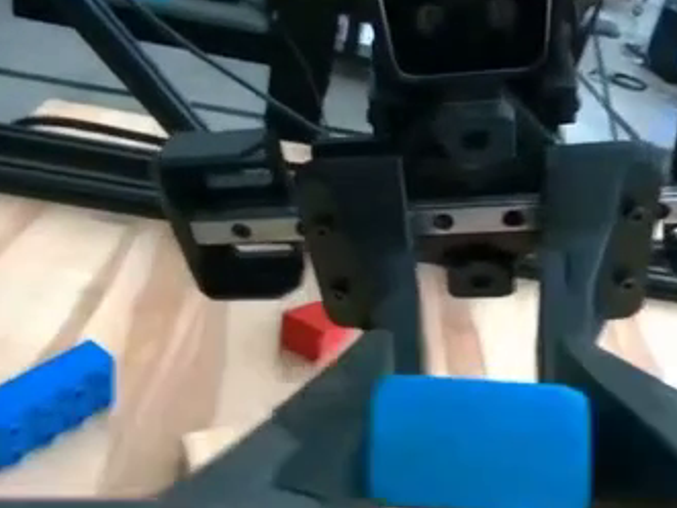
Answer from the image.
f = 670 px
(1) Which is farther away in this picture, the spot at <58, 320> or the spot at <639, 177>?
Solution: spot at <58, 320>
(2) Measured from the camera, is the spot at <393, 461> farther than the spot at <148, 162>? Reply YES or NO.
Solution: NO
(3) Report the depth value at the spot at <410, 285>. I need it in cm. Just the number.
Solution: 15.9
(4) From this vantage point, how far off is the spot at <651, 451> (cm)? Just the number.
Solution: 6.6
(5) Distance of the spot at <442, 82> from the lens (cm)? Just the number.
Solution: 18.2
